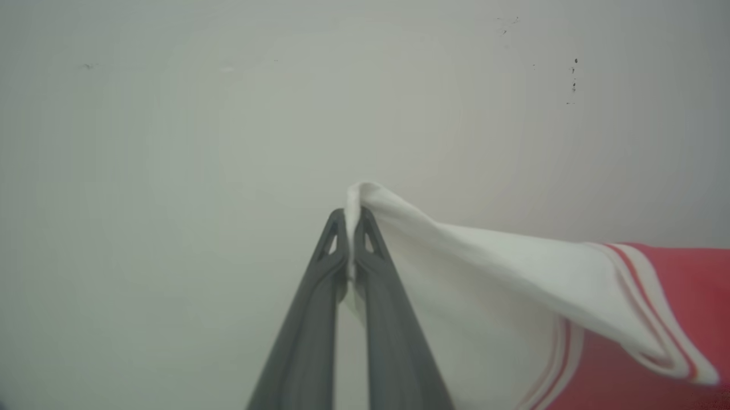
From the camera's point of view, is the point at column 352, row 107 more than 700 millimetres away?
No

Camera-to-point at column 429, row 172 range?
344 millimetres

distance camera the point at column 612, row 62
331 millimetres

More than 800 millimetres between the camera and the point at column 655, row 59?
No

depth from camera for the point at column 602, row 124
344 millimetres

Work out how far the point at column 365, row 94 is from the camera's viewpoint.
322 millimetres

The point at column 263, row 127 — depth?
314 millimetres

